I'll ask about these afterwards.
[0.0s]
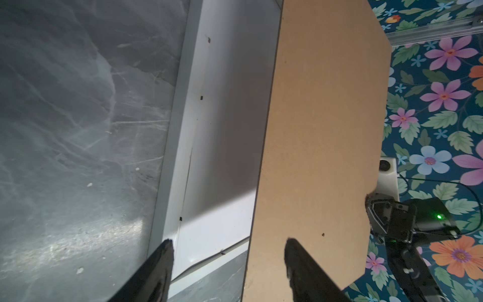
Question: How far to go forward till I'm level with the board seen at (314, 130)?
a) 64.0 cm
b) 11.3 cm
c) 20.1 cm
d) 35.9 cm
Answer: b

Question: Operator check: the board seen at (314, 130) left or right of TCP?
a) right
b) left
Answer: a

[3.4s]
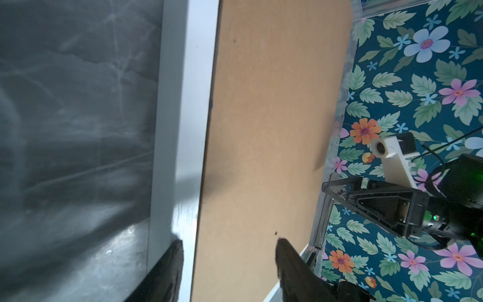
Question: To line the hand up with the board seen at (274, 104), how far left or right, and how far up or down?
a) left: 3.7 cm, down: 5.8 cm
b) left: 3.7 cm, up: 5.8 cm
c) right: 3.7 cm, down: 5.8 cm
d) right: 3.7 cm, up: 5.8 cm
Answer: d

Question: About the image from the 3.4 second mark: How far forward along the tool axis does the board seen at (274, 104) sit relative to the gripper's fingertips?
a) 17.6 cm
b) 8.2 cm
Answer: b

